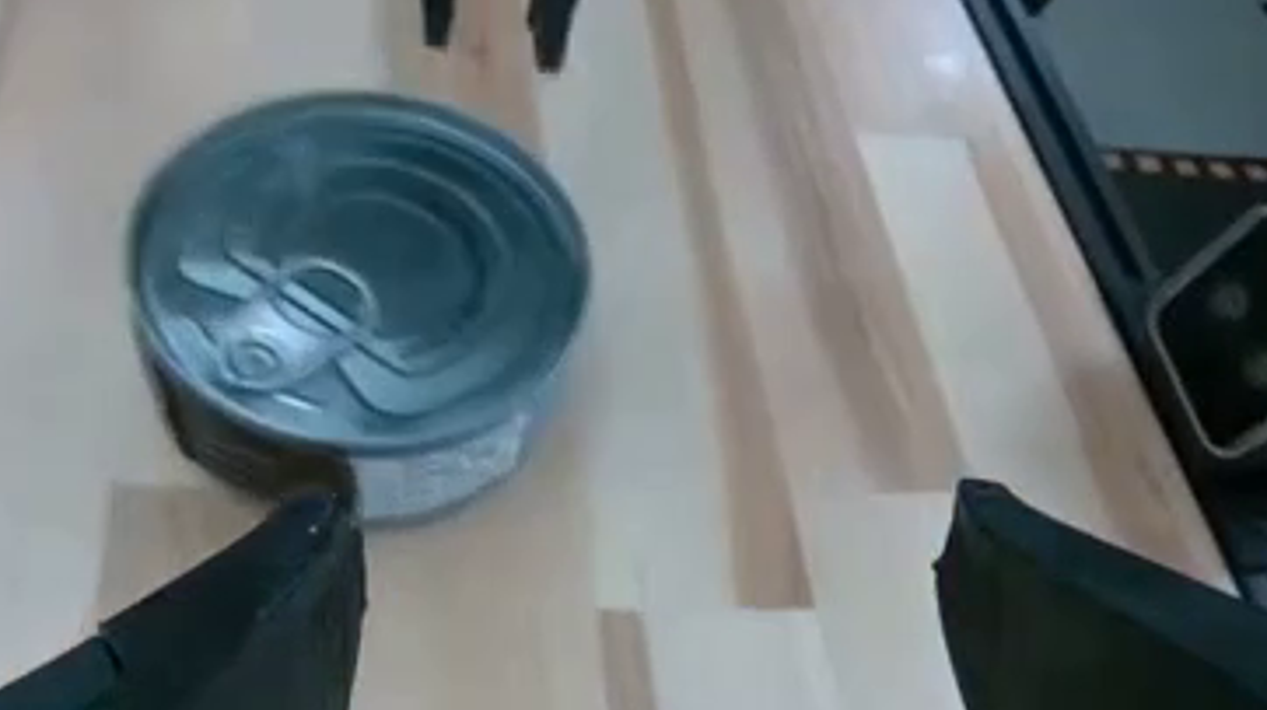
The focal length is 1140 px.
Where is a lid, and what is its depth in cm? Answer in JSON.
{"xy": [358, 253], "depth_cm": 20.7}
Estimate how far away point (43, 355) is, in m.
0.224
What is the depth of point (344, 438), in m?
0.184
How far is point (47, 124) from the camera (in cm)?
26.0
